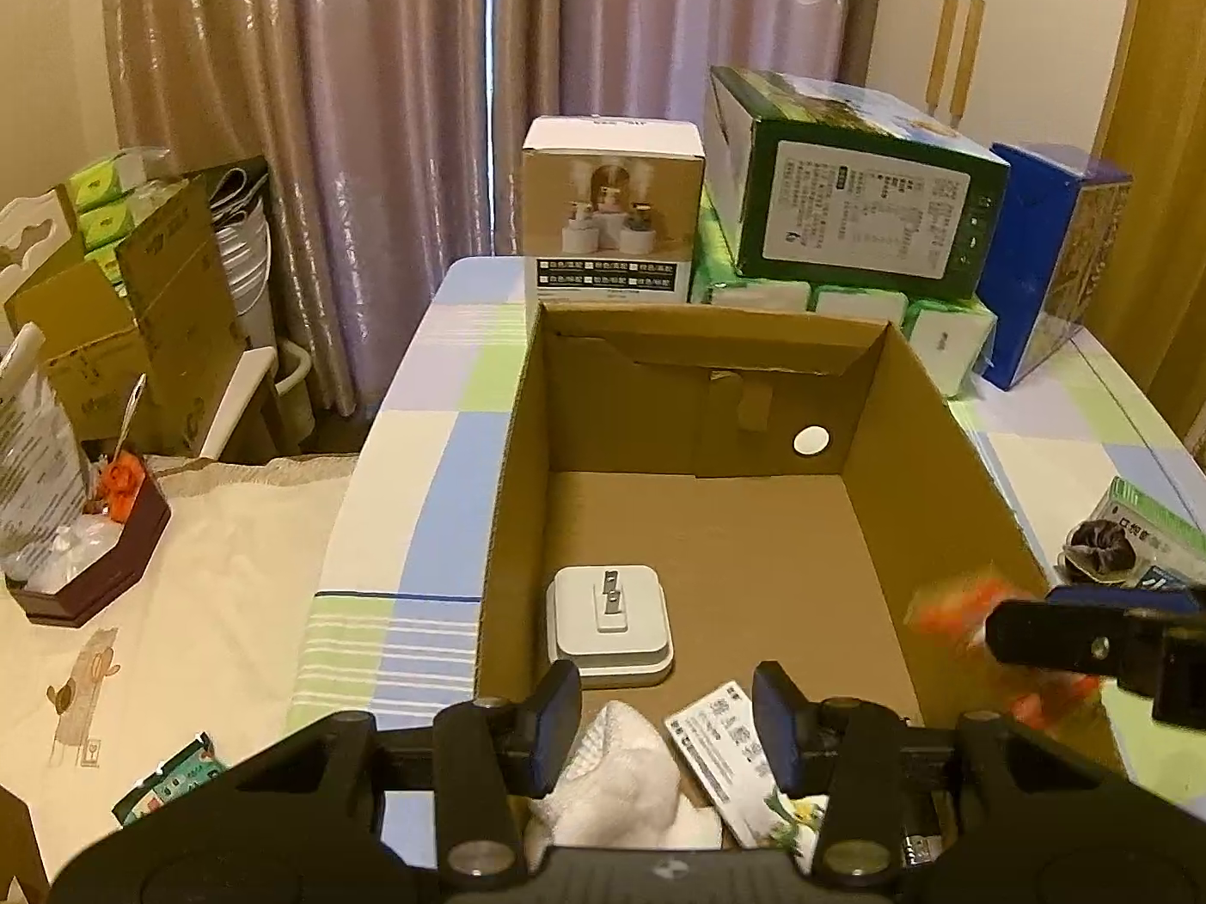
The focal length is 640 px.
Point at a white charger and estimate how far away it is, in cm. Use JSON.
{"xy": [608, 615], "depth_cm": 31.6}
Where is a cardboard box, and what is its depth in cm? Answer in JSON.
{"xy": [608, 188], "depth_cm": 42.6}
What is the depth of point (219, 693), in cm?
54.9
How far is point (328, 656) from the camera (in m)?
0.320
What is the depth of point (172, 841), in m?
0.049
